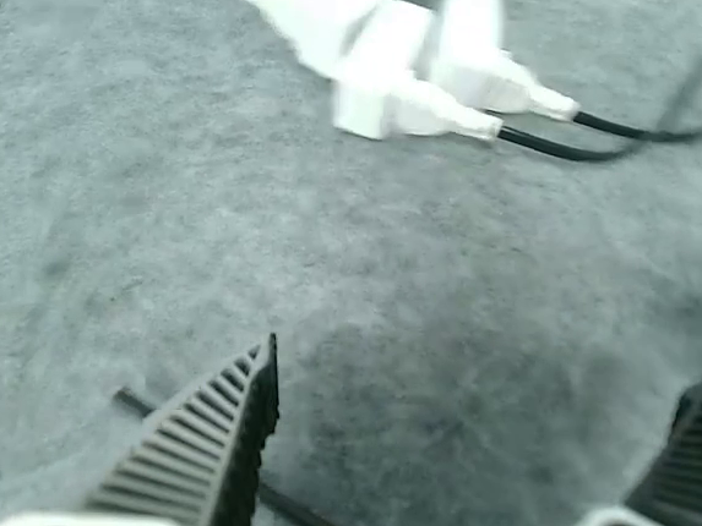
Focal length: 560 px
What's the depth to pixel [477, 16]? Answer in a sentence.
Pixel [477, 16] is at a depth of 6.6 inches.
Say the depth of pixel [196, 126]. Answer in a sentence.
Pixel [196, 126] appears at a camera distance of 6.2 inches.
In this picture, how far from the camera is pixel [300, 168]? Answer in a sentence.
Pixel [300, 168] sits 6.2 inches from the camera.
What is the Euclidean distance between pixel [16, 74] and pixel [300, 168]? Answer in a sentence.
The direct distance between pixel [16, 74] and pixel [300, 168] works out to 3.3 inches.
